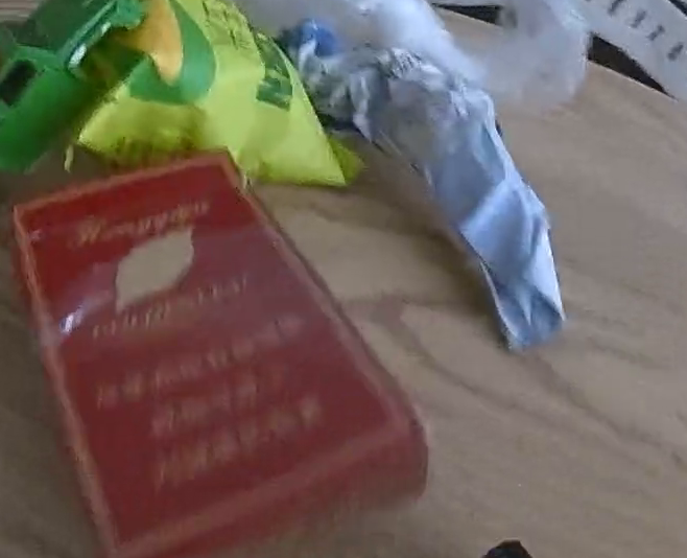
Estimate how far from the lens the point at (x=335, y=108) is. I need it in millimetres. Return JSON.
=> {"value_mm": 183}
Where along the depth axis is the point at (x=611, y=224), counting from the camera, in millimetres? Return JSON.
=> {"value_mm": 200}
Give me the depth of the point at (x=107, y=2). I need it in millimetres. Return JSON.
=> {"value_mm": 137}
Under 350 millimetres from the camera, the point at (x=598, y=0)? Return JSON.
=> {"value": false}
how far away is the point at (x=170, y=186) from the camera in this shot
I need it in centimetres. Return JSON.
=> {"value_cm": 13.6}
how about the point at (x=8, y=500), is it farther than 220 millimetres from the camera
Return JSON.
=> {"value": false}
